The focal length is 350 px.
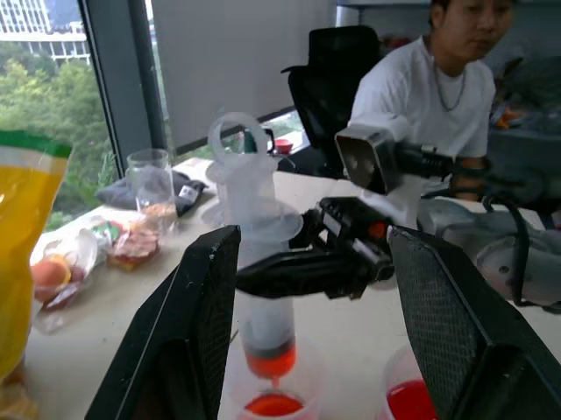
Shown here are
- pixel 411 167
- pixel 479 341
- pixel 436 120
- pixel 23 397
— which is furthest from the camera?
pixel 436 120

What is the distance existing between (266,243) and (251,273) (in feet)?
0.073

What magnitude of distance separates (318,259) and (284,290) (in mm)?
28

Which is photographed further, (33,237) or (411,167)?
(33,237)

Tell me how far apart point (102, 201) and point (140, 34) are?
550 mm

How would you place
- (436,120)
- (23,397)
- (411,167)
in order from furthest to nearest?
(436,120) > (23,397) > (411,167)

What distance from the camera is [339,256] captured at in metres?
0.212

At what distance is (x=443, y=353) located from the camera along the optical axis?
0.069 meters

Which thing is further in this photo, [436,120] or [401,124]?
[436,120]

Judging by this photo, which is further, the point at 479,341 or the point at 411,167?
the point at 411,167

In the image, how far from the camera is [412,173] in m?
0.225

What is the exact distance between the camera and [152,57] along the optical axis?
3.103 feet

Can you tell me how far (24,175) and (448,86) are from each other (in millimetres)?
992

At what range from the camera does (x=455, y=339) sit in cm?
6.5

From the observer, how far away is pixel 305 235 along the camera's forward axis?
0.820 ft

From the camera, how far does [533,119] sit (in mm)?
1275

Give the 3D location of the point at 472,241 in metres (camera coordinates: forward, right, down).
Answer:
(0.240, 0.133, 0.021)

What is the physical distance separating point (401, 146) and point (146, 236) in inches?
15.42

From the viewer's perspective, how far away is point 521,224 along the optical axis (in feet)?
0.762

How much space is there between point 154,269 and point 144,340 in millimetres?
446

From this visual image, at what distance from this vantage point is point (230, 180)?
19.3cm

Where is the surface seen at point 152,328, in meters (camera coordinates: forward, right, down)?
(0.062, -0.023, 0.021)

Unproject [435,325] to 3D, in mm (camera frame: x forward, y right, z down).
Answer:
(73, 33, 24)
